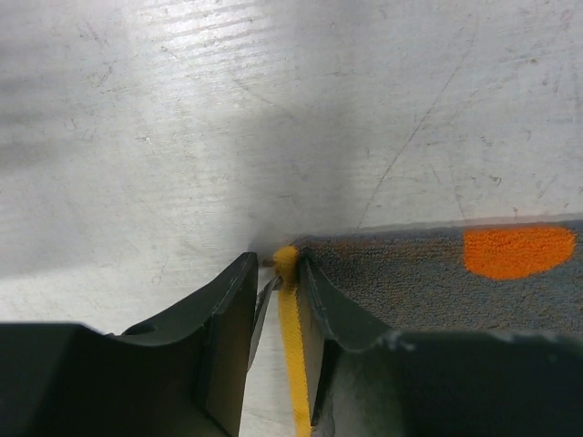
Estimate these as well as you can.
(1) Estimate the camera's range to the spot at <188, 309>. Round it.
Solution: About 9 centimetres.
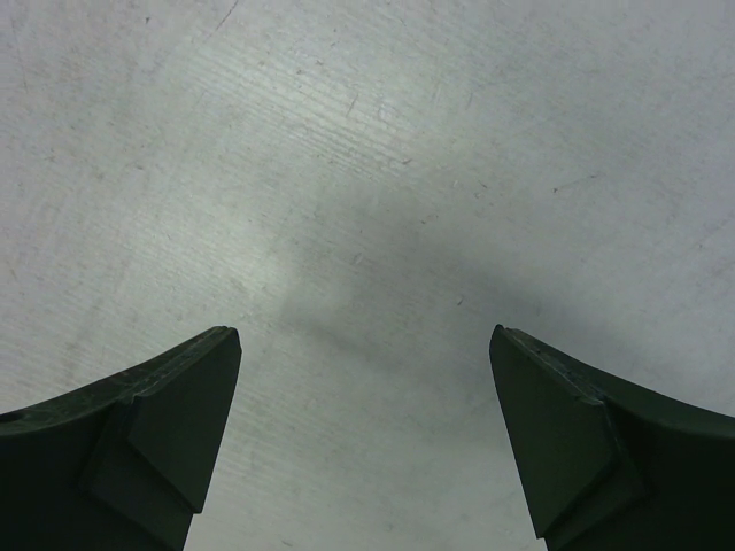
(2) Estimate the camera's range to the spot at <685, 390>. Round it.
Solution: About 23 centimetres.
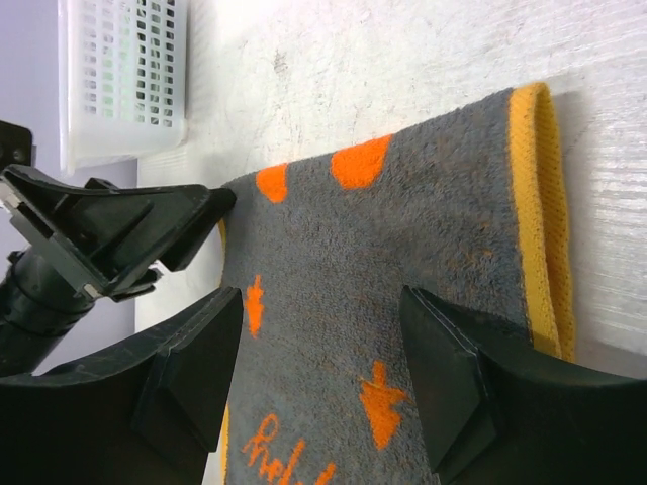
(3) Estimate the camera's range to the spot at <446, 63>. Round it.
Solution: About 14 centimetres.
